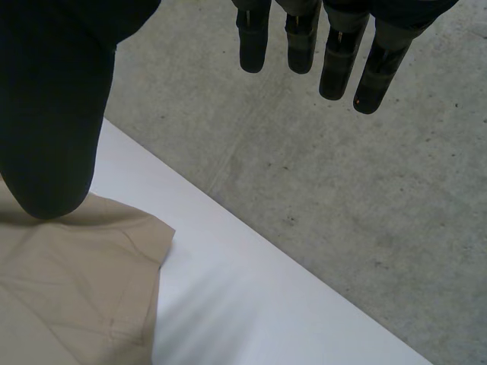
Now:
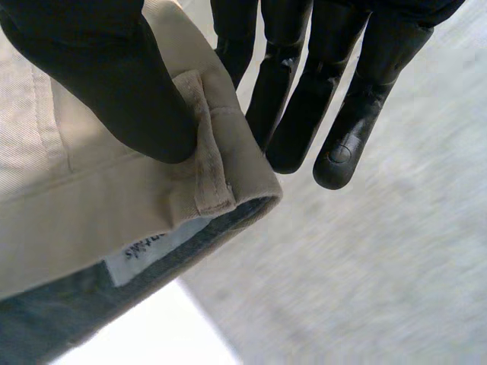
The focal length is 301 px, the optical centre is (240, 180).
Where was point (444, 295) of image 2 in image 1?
out of view
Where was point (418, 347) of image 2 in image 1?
out of view
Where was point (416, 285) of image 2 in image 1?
out of view
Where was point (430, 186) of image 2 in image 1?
out of view
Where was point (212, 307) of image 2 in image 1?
[283, 236]
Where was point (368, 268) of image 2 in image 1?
[455, 143]
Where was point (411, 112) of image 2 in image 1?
out of view
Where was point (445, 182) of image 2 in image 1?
out of view
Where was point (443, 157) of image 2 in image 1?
out of view
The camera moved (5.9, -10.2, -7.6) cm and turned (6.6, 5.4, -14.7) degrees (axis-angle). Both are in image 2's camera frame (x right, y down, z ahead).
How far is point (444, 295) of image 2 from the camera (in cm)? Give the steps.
Match in image 1: out of view, so can't triangulate
Depth by eye ≈ 62.3 cm
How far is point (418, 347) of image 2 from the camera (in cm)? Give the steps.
Match in image 1: out of view, so can't triangulate
Depth by eye ≈ 62.8 cm
